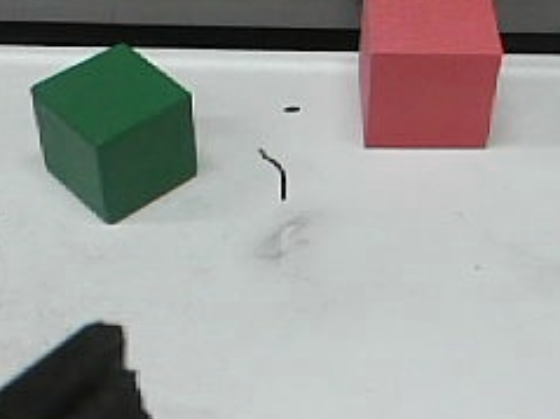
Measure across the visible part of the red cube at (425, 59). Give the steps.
Physical size ≈ 6.3 cm
Edges: (359, 59), (500, 59)
Apparent size = 500 − 359 = 141 px
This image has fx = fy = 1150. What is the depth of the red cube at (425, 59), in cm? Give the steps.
Distance = focal length × physical size / apparent size = 1150 × 6.3 / 141 = 51.4 cm
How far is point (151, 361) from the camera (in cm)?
44.8
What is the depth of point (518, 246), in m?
0.51
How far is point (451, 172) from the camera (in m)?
0.54
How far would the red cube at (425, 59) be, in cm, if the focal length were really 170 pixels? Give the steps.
Distance = focal length × physical size / apparent size = 170 × 6.3 / 141 = 7.6 cm
